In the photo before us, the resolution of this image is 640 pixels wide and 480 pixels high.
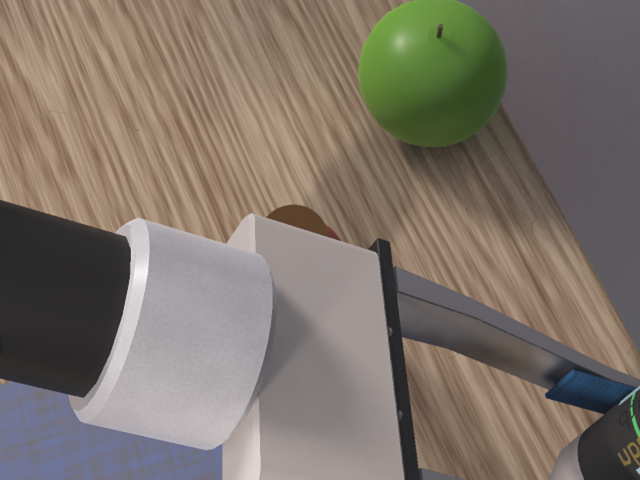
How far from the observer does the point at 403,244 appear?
0.624 meters

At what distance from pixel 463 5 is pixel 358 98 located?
8.5 cm

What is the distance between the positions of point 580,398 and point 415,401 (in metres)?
0.154

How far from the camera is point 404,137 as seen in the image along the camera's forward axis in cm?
61.2

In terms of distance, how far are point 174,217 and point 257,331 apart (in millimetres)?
296

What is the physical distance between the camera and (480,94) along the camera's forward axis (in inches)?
23.26

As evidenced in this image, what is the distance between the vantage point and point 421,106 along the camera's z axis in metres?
0.589

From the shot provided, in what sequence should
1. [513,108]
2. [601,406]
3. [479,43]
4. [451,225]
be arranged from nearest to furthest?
[601,406] < [479,43] < [451,225] < [513,108]

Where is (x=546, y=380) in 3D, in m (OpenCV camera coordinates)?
(0.088, 0.055, 0.448)

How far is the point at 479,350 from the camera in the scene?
439 millimetres

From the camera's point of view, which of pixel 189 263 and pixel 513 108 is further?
pixel 513 108

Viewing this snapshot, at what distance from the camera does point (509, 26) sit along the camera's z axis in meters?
1.446

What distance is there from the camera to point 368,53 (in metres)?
0.604

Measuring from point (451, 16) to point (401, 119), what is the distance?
5.9 cm

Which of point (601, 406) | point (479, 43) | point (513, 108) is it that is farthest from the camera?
point (513, 108)

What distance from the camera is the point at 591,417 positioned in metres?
0.589

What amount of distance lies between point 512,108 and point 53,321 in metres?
1.137

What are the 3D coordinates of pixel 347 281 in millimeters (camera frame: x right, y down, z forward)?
(10, 14, 401)

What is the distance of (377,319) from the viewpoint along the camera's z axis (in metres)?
0.397

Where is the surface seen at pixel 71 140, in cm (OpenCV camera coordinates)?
(-14.0, -5.6, 64.8)

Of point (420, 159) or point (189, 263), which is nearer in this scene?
point (189, 263)

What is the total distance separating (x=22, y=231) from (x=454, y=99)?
30.8cm
